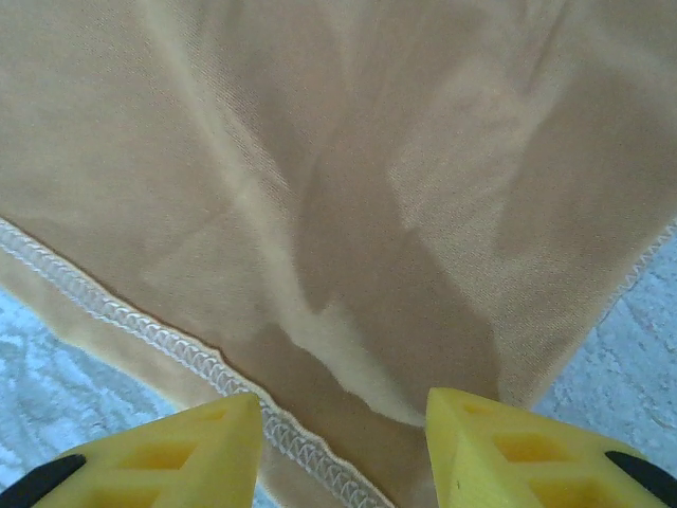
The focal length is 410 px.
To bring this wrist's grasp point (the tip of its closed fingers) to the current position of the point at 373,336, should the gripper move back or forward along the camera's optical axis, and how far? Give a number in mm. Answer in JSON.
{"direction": "forward", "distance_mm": 17}

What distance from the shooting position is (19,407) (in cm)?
12.3

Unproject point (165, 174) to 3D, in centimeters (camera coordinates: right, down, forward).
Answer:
(-4.6, -2.1, 10.8)

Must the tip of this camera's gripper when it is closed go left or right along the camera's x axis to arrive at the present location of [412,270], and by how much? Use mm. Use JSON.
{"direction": "right", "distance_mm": 18}

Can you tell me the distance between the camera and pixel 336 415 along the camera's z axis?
0.378ft

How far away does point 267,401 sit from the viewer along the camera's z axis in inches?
4.57

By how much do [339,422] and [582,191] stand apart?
0.289ft

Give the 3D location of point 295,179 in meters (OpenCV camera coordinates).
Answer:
(-0.011, -0.019, 0.106)

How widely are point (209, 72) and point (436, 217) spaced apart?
68mm

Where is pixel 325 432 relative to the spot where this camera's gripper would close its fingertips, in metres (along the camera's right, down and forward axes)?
(-0.005, 0.015, 0.023)

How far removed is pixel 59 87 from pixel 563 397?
0.156 m

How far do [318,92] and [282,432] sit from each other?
0.304 feet

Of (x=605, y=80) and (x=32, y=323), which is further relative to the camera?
(x=32, y=323)

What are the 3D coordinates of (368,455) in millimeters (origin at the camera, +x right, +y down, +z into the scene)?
(8, 57, 116)

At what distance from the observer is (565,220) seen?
0.102 m

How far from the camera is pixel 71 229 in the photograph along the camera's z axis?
11.2cm

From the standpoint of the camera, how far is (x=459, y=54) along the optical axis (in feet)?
0.322

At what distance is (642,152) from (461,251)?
0.159 ft

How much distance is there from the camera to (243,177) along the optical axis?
107 millimetres

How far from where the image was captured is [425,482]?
0.116 m

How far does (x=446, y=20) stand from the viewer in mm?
97

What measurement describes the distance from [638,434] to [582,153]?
3.01 inches

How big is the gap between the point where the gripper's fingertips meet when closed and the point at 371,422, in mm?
26
